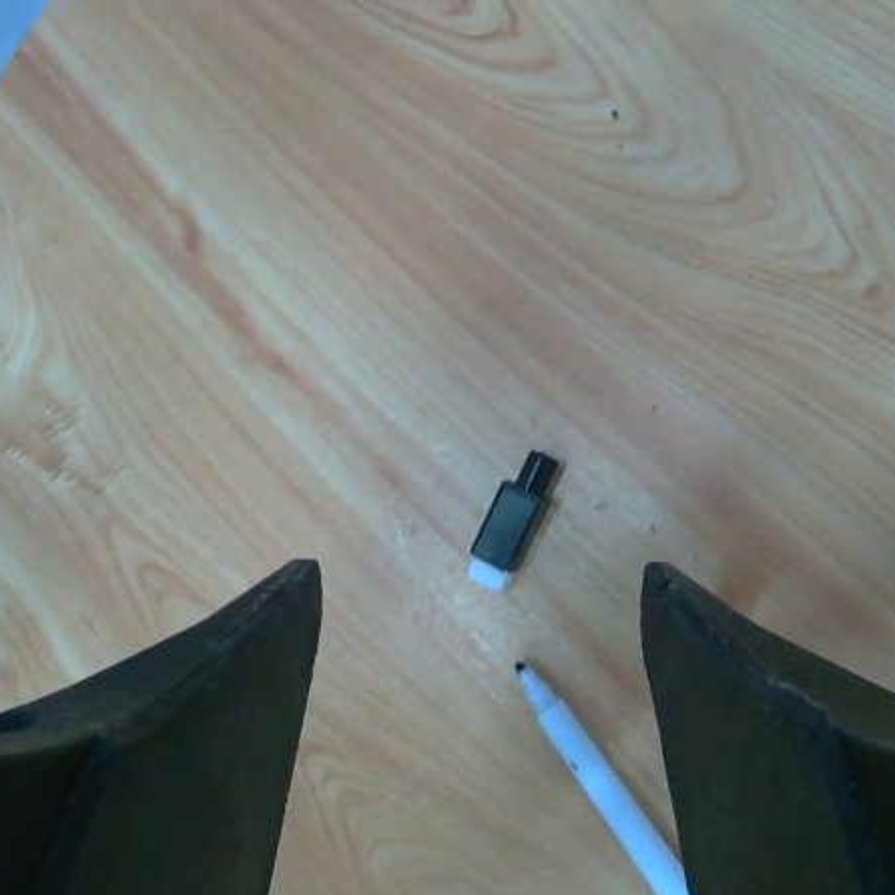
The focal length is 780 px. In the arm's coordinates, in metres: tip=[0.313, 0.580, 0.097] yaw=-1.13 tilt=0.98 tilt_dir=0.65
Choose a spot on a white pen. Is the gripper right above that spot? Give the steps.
White pen: pixel (633, 827)
Where the gripper would land: (542, 565)
Gap right in the picture ≈ 0.026 m
Gap up in the picture ≈ -0.069 m
Picture right, in the arm's axes = (cos(yaw), sin(yaw)) = (cos(-1.13), sin(-1.13)) = (0.427, -0.904)
Picture up, in the arm's axes = (-sin(yaw), cos(yaw)) = (0.904, 0.427)
Move = gap right · picture right + gap up · picture up = 0.026 · (0.427, -0.904) + (-0.069) · (0.904, 0.427) = (-0.051, -0.053) m
Target = tip + move = (0.313, 0.580) + (-0.051, -0.053) = (0.262, 0.527) m
Length of the move = √((-0.051)² + (-0.053)²) = 0.074 m
Lined up (within 0.02 m)? 0.074 ≥ 0.02, so no
